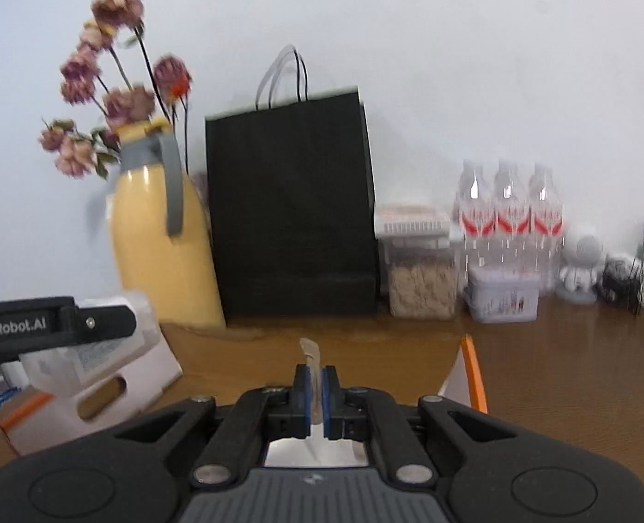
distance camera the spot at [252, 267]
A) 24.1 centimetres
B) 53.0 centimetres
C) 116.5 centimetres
B
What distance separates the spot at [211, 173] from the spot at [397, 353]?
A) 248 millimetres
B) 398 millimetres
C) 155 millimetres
B
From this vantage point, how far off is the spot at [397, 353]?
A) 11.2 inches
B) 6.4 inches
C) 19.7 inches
A
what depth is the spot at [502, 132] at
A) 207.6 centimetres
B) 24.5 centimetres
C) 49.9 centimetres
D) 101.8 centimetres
C
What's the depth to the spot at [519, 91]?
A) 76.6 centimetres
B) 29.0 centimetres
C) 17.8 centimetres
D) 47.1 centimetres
D
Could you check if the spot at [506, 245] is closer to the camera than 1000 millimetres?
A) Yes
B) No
A
